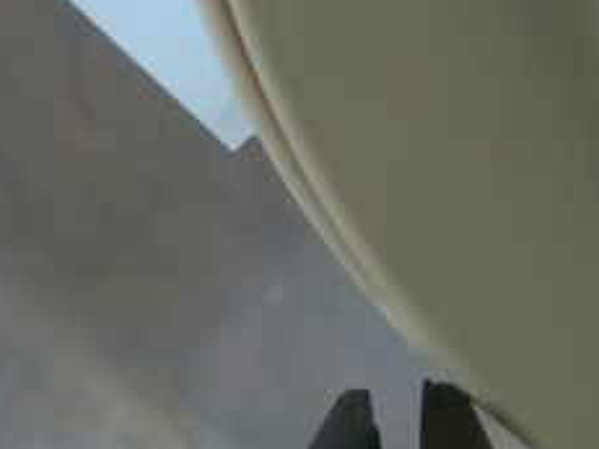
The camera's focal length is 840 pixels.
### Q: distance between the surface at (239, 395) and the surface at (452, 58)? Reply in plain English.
Looks like 95 mm.

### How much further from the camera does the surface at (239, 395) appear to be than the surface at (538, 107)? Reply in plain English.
That's about 62 mm.

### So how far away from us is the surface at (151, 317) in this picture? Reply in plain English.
Close to 173 mm.

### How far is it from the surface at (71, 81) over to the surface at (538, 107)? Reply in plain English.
My estimate is 86 mm.

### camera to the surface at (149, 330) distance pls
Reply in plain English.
174 mm, roughly.

